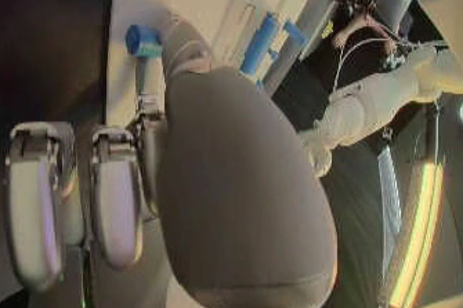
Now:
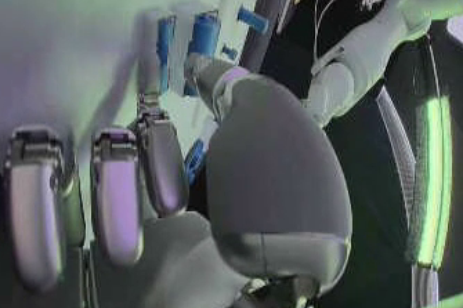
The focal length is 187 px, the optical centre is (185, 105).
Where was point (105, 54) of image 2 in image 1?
[208, 9]
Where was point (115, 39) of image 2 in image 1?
[217, 1]
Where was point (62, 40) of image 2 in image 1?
out of view
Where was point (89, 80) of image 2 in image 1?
[193, 22]
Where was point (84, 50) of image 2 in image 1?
out of view
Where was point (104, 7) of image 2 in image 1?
out of view
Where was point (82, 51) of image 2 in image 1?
out of view
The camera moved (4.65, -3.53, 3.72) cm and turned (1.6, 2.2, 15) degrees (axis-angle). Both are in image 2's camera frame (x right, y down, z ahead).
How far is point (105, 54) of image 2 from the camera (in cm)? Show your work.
In image 1: (208, 9)
Lens distortion: too large to triangulate
Depth by eye ≈ 10.8 cm
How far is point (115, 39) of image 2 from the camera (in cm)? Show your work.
In image 1: (217, 1)
Lens distortion: too large to triangulate
Depth by eye ≈ 11.0 cm
